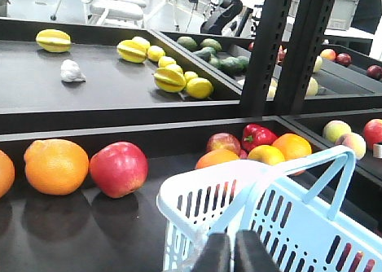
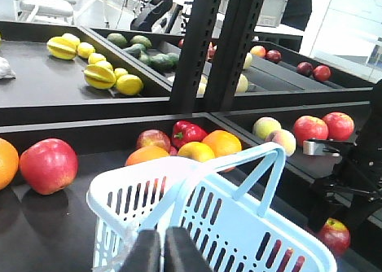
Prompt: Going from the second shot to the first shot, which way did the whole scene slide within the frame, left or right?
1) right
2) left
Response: 1) right

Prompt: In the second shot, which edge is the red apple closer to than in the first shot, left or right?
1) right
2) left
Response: 2) left

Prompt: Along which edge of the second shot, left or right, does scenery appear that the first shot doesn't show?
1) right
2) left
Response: 1) right

